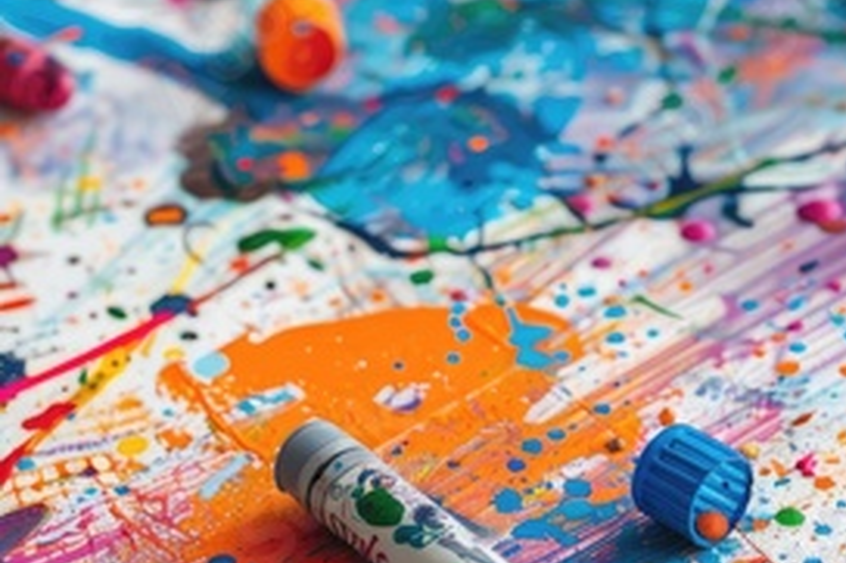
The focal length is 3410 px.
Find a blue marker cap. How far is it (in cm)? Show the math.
Pixel: (692, 483)
Opposite edges: (642, 452), (738, 517)
Span in pixels = √((738 - 642)² + (517 - 452)²) = 116 px
True span ≈ 1.9 cm
Distance = focal length × true span / span in pixels = 3410 × 1.9 / 116 = 55.9 cm
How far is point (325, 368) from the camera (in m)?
0.609
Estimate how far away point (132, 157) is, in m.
0.666
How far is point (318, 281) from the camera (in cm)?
63.0
